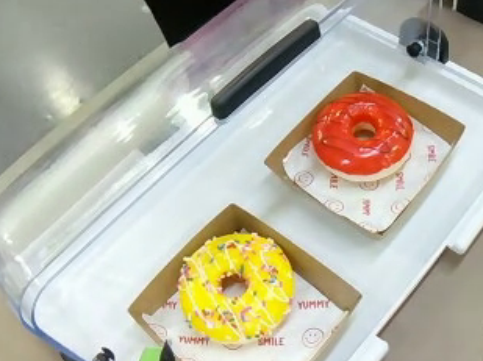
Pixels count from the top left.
If the red-glazed donut located at (360, 135) were pushed directly away from the yellow donut located at (249, 258), would it move to the right or left in the image?
=> right
Turned upside down by a half turn, would the image show the red-glazed donut located at (360, 135) in its left half?
=> yes
